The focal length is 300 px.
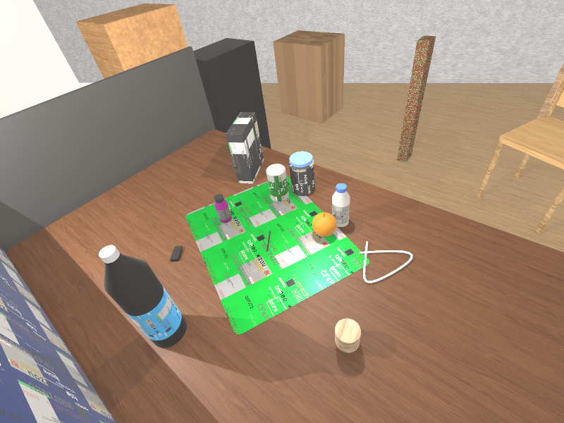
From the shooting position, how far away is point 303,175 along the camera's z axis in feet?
3.325

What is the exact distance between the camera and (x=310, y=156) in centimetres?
100.9

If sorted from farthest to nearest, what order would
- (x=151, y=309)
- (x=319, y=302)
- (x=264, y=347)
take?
(x=319, y=302) → (x=264, y=347) → (x=151, y=309)

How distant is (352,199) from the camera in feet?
3.419

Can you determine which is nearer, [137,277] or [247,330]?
[137,277]

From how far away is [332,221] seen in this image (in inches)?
35.16

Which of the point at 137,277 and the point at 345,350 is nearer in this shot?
the point at 137,277

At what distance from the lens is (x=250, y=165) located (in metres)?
1.128

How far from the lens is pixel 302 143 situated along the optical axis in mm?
2811

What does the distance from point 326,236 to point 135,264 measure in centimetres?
52.7

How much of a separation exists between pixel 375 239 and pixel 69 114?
1.099 meters

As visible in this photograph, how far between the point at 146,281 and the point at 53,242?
2.278 ft

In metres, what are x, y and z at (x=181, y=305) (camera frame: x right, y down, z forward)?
(-0.268, 0.251, 0.813)

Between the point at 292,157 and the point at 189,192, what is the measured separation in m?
0.432

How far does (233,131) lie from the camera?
41.13 inches

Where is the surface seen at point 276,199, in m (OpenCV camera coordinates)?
(-0.018, -0.041, 1.062)

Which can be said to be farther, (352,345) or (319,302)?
(319,302)

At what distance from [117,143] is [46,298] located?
2.016 ft

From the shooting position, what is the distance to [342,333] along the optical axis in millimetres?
660

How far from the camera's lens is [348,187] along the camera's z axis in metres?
1.088

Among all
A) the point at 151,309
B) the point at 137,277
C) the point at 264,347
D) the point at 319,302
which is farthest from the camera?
the point at 319,302

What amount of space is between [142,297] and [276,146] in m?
2.366

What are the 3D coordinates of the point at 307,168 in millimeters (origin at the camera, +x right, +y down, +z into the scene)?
(84, -140, 999)
